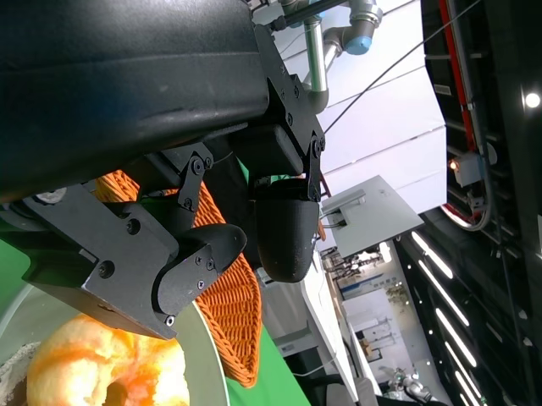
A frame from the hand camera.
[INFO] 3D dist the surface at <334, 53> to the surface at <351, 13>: 0.6 ft.
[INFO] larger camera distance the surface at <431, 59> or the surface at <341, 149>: The surface at <431, 59>.
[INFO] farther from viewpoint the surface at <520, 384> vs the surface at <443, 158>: The surface at <520, 384>.
